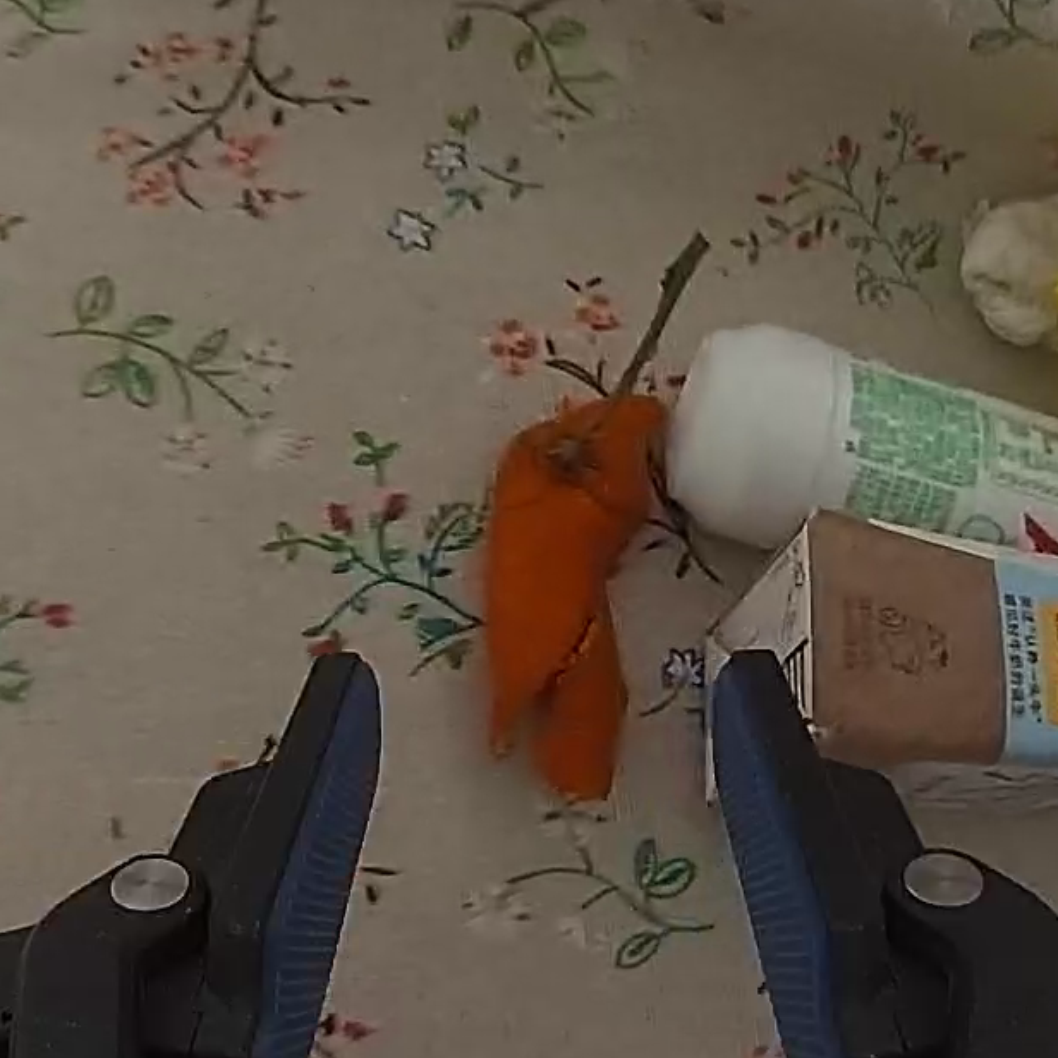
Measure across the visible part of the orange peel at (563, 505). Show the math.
Physical size ≈ 2.8 cm
Edges: (492, 494), (648, 520)
Size in pixels = √((648 - 492)² + (520 - 494)²) = 158 px
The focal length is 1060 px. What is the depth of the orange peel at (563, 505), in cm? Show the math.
Depth = focal length × physical size / size in pixels = 1060 × 2.8 / 158 = 18.8 cm
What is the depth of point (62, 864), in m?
0.15
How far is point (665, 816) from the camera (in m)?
0.17
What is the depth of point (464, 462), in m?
0.19
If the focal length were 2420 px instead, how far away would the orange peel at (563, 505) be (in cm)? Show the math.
Depth = focal length × physical size / size in pixels = 2420 × 2.8 / 158 = 42.9 cm
